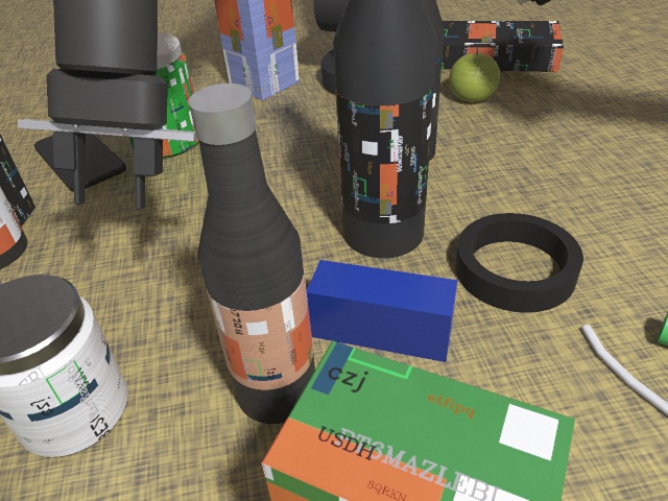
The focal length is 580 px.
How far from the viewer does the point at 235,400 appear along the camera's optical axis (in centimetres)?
41.8

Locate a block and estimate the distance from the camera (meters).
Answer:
[382,309], 0.417 meters

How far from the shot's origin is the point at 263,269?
0.311 meters

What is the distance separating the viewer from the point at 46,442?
1.216 feet

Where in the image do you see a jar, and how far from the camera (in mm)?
[43, 364], 337 mm

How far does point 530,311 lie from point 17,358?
36.7 cm

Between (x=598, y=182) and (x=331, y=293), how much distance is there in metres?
0.332

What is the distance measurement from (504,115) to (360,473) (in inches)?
23.19

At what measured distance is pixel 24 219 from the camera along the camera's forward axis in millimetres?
596

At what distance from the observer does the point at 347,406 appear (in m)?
0.228

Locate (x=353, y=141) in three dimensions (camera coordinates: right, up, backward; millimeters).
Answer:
(15, 86, -458)

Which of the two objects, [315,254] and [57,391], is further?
[315,254]

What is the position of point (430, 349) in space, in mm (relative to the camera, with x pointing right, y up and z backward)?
(71, -73, -430)

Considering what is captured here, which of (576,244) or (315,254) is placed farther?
(315,254)

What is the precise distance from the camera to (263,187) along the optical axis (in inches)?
11.85

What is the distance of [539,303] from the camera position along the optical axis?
1.515 feet

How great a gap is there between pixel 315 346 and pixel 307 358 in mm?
71

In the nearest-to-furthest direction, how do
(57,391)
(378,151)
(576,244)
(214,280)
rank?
(214,280) < (57,391) < (378,151) < (576,244)

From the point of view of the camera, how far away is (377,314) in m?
0.422
